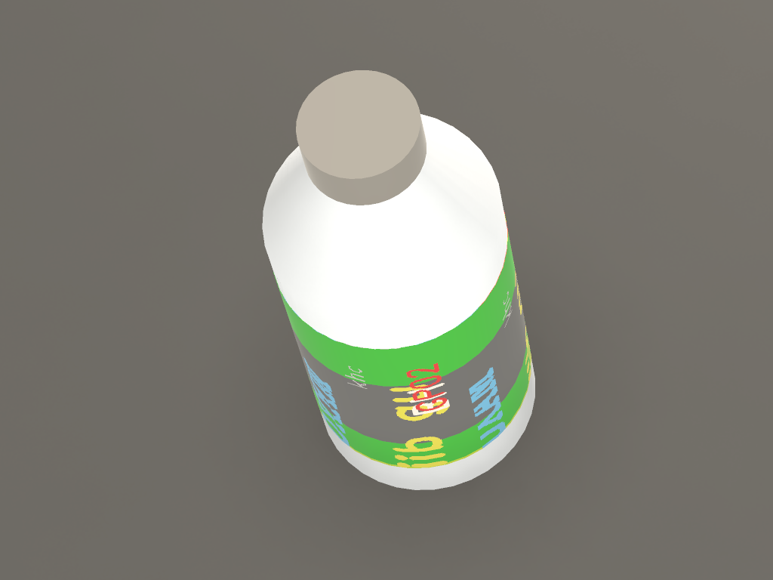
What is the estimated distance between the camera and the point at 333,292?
0.76 meters

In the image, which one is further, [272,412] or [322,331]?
[272,412]

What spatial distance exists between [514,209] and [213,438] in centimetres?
10.9

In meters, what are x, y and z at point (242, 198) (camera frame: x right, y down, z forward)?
(-0.042, -0.027, 0.904)

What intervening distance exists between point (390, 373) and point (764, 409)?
0.400ft

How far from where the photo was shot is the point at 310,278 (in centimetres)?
76.4

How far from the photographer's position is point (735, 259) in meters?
0.88

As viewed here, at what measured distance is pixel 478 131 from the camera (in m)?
0.91

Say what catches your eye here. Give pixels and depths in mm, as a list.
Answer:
- bottle (400, 285): 758 mm

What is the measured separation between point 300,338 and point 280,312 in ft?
0.28

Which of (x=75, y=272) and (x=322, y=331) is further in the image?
(x=75, y=272)

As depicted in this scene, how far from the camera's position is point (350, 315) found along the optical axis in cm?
76.4

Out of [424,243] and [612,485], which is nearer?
[424,243]

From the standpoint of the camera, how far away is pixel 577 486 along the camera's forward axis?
84.9 centimetres

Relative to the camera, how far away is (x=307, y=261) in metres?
0.76

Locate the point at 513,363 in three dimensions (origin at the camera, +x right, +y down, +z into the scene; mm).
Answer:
(34, 20, 823)

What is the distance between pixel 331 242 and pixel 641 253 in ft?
0.50

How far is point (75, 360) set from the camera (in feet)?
2.91
